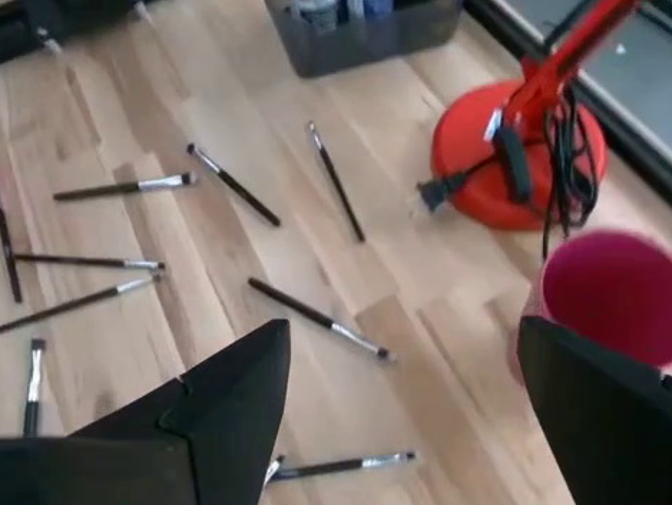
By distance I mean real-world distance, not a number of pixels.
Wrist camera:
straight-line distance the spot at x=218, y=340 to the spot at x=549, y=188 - 28.6 centimetres
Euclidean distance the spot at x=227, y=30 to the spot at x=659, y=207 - 47.6 centimetres
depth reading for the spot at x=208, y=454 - 6.4 centimetres
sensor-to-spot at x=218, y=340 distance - 37.1 centimetres
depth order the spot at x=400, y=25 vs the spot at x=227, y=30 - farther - the spot at x=227, y=30
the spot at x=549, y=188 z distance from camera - 35.4 centimetres
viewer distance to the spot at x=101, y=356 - 37.9 centimetres
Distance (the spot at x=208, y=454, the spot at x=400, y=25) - 46.8 centimetres
